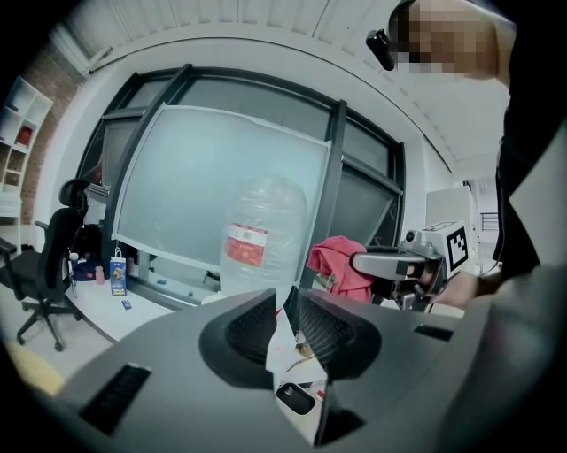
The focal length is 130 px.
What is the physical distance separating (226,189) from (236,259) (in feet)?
2.308

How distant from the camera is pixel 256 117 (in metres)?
0.975

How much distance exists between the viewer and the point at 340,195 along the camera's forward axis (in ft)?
3.611

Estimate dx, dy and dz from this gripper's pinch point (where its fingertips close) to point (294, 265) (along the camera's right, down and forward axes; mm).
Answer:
(21, 78, 309)

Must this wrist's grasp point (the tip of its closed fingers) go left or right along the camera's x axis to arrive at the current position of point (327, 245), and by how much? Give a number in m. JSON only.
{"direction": "right", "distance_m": 0.053}

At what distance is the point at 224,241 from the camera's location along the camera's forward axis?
1.317 feet

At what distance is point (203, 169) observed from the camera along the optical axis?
84.8cm

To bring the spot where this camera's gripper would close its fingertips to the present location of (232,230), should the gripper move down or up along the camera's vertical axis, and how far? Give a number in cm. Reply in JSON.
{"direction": "up", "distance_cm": 3.8}

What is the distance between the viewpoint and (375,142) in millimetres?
1301

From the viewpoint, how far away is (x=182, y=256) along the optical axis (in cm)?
82.3

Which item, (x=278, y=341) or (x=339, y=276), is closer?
(x=339, y=276)

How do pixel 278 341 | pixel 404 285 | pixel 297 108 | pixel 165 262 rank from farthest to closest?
pixel 297 108 > pixel 165 262 > pixel 278 341 > pixel 404 285

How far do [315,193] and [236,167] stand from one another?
642 millimetres

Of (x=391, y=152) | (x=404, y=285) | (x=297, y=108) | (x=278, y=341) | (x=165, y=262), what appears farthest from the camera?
(x=391, y=152)

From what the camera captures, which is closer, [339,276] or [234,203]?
[339,276]

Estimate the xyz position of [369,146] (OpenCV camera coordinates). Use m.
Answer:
(0.987, -0.928, 1.279)

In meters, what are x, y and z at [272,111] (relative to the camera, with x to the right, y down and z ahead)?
(-0.123, -1.060, 1.008)

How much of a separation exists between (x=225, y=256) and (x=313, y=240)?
679mm

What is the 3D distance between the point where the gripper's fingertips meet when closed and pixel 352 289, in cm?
11.1

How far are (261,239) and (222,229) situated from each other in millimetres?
662

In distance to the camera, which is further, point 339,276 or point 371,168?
point 371,168

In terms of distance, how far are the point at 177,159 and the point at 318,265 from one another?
120.6cm

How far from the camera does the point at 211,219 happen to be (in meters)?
0.871

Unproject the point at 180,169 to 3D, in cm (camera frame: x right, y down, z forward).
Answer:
(-79.2, -42.1, 80.7)

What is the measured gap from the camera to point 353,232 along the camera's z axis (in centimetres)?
115.0

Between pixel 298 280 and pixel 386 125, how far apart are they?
6.281 ft

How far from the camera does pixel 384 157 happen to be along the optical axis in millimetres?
1341
